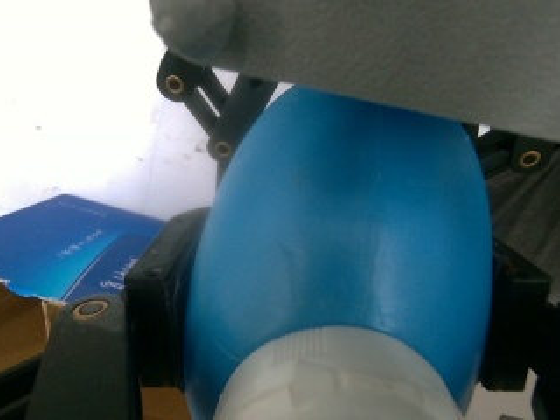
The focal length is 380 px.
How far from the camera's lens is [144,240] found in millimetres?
325

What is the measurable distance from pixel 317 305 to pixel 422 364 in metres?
0.019

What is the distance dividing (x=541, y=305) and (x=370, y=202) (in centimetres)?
4.1

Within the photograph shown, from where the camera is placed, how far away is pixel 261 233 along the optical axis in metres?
0.071

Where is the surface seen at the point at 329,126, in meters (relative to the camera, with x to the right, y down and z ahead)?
(0.010, -0.016, 0.075)

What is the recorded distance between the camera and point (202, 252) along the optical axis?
3.14 inches

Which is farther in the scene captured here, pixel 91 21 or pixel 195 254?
pixel 91 21

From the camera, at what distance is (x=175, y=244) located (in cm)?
8.8

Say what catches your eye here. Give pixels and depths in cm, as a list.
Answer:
- white cap [336, 377]: 5.3 cm
- bottle [345, 217]: 6.9 cm
- box [30, 258]: 25.5 cm

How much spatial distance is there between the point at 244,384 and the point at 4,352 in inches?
13.03

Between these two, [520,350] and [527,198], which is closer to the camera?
[520,350]

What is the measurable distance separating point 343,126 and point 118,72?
328mm

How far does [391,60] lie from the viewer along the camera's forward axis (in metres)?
0.048

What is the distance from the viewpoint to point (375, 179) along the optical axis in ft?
0.232

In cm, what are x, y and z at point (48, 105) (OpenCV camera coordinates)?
(-21.8, -9.8, 35.4)

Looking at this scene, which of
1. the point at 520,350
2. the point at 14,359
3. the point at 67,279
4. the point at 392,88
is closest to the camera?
the point at 392,88

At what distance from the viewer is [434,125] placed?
0.078 meters

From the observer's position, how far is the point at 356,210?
2.71 inches
